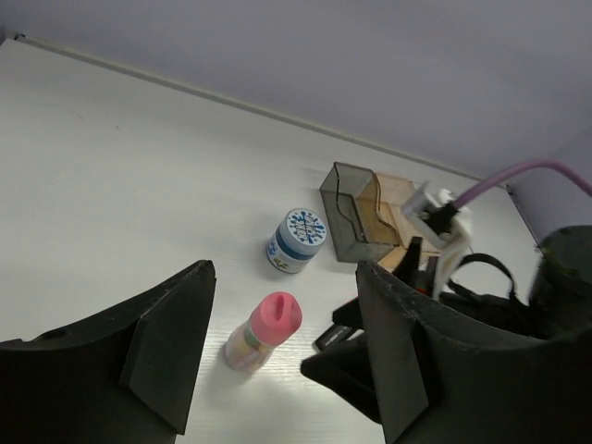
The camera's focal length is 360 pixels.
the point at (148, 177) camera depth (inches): 20.0
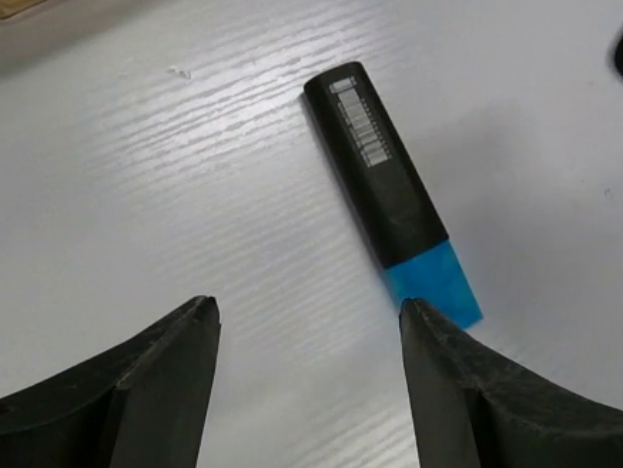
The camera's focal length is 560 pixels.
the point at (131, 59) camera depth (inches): 7.8
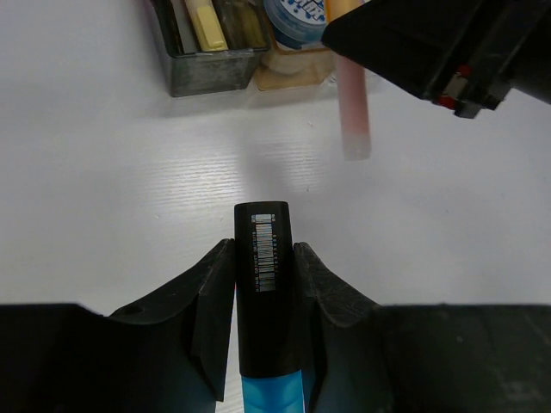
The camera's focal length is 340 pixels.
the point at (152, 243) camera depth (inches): 10.5
